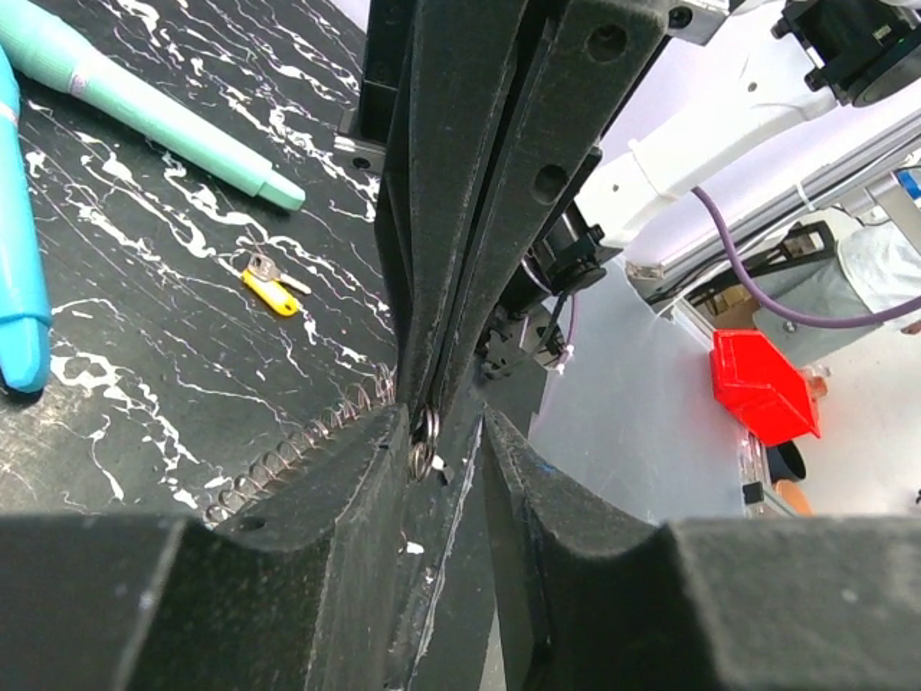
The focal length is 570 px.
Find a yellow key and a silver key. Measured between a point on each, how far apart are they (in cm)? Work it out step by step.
Yellow key: at (274, 294), depth ≈ 43.1 cm
Silver key: at (261, 267), depth ≈ 43.7 cm
Difference in the image plane ≈ 2.5 cm
Depth difference = 43.7 - 43.1 = 0.6 cm
Distance = sqrt(difference in the image plane^2 + depth difference^2) = sqrt(2.5^2 + 0.6^2) = 2.6 cm
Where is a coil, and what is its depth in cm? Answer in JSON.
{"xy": [289, 446], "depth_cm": 38.4}
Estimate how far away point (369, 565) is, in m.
0.09
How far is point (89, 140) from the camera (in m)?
0.40
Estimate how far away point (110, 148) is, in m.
0.41
